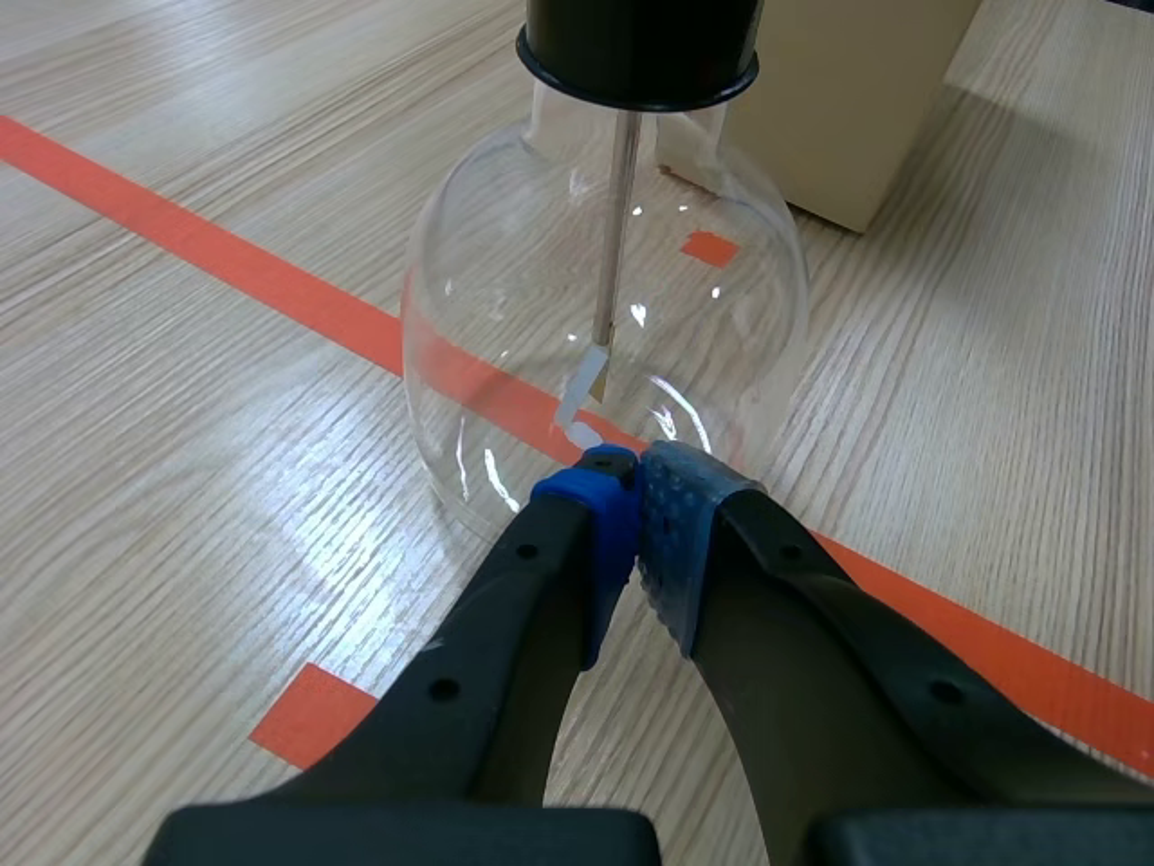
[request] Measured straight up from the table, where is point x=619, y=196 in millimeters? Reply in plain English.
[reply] Its height is 99 mm.
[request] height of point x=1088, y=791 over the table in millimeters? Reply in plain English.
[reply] Its height is 111 mm.
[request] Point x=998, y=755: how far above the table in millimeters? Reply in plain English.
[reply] It's 108 mm up.
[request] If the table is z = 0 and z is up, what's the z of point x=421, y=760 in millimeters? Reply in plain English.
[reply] It's 103 mm up.
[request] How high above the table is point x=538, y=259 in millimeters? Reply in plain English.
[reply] It's 85 mm up.
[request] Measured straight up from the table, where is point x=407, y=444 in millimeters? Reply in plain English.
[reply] Its height is 0 mm.
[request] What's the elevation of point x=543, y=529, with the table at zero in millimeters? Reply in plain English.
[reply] Its height is 83 mm.
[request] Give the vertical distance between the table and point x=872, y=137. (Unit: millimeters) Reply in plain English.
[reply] Its height is 40 mm.
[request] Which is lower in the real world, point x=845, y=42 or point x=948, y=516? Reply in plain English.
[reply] Point x=948, y=516 is lower.
